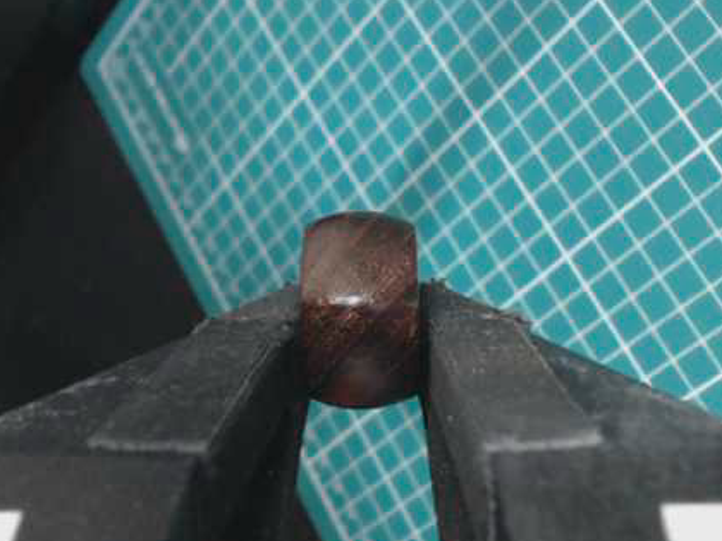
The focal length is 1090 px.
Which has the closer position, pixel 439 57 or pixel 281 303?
pixel 281 303

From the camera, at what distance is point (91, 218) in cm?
46.6

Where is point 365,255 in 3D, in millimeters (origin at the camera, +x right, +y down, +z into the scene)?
(1, -2, 136)

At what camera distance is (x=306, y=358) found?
0.137 meters

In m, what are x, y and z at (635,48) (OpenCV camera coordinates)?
(0.072, -0.058, 0.284)

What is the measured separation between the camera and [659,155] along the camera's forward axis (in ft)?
0.929

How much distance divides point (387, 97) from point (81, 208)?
18.2 cm

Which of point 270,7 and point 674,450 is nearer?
point 674,450

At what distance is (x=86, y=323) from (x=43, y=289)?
3.5cm

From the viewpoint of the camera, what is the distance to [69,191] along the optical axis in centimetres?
47.5

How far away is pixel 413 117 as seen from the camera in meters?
0.337

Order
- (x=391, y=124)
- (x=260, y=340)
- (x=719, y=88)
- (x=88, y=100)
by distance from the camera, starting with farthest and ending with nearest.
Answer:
(x=88, y=100) → (x=391, y=124) → (x=719, y=88) → (x=260, y=340)

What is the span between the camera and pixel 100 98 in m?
0.450

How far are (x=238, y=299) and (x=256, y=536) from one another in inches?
11.13

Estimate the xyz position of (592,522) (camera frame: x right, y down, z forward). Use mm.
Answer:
(15, 16, 70)

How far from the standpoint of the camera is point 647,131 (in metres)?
0.285

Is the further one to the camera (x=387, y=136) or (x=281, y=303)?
(x=387, y=136)

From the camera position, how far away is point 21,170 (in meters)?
0.499

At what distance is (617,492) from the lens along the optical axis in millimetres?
73

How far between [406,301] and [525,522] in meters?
0.064

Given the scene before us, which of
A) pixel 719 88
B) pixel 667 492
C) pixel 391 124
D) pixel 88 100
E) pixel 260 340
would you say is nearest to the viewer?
pixel 667 492

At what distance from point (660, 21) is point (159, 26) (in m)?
0.210

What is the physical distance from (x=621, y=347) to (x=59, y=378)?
0.287 m
